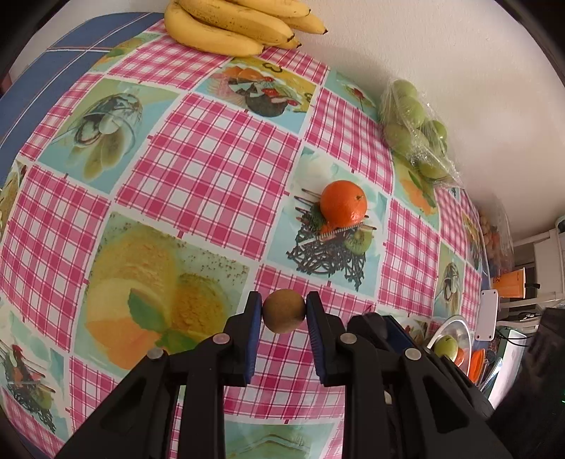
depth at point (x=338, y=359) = 0.070m
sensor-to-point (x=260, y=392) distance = 0.139m
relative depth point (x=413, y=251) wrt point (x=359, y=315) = 0.090m
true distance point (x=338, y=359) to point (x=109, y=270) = 0.150m
